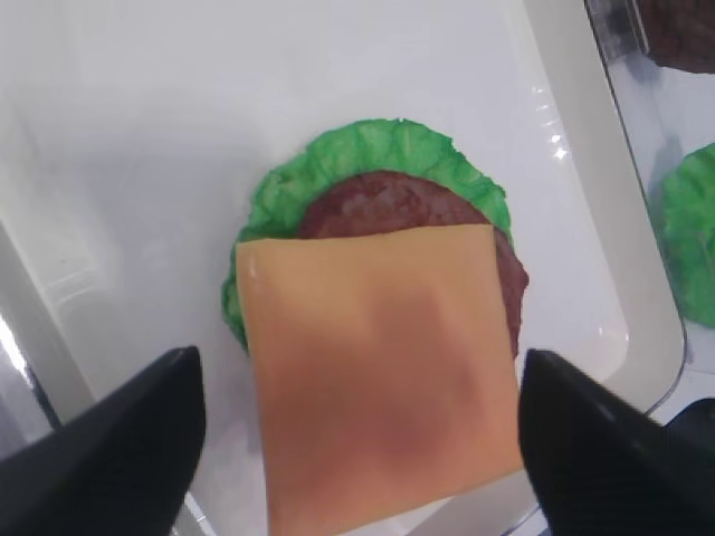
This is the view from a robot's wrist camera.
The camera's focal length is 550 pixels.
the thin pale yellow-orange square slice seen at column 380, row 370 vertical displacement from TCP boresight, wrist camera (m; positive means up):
-0.013
